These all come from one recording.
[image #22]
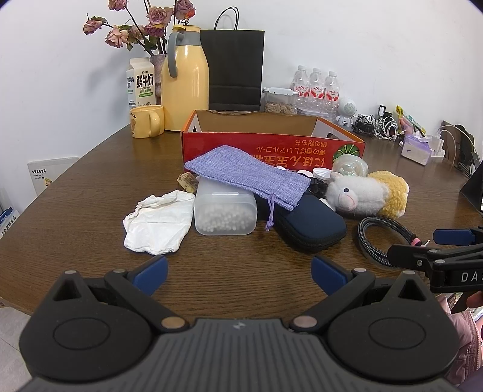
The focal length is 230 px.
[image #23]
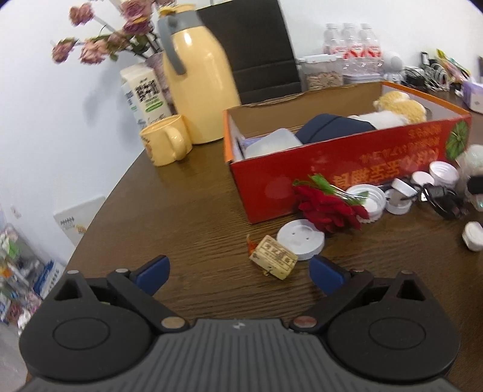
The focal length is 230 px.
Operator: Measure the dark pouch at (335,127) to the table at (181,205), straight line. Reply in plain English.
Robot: About 0.222 m.
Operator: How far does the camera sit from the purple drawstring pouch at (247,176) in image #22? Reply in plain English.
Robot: Maybe 0.262 m.
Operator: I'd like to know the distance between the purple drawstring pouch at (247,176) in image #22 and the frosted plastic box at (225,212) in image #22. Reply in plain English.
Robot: Roughly 0.056 m.
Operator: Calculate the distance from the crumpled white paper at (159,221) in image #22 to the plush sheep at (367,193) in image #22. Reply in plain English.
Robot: That's roughly 0.255 m.
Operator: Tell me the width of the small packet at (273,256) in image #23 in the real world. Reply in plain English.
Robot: That'd be about 0.024 m.
